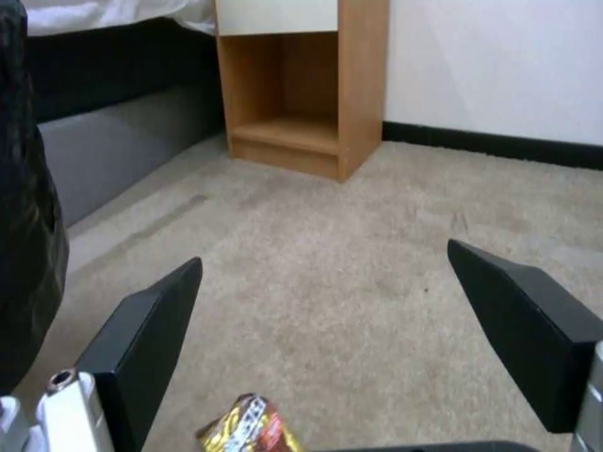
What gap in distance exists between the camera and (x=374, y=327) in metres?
0.44

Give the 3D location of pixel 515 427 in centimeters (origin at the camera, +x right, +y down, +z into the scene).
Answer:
(22.7, 16.2, 32.5)

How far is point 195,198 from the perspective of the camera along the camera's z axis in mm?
787

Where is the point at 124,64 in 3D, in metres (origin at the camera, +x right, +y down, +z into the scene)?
(-0.423, -0.285, 0.739)

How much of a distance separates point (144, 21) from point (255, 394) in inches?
29.73

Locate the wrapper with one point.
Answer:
(251,430)

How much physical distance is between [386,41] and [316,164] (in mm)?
366

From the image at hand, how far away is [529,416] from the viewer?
1.090 ft

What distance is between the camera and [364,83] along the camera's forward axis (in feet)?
2.71

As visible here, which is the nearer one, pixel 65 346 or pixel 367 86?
pixel 65 346

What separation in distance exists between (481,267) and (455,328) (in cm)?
37.0

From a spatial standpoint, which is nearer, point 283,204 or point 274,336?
point 274,336

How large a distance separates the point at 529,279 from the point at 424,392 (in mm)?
312

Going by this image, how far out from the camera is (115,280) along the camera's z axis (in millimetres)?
551

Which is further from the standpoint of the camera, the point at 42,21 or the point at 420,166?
the point at 420,166

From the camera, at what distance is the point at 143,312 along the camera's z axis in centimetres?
8.8

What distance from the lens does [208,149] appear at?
1.06 metres

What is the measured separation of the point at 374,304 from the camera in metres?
0.47
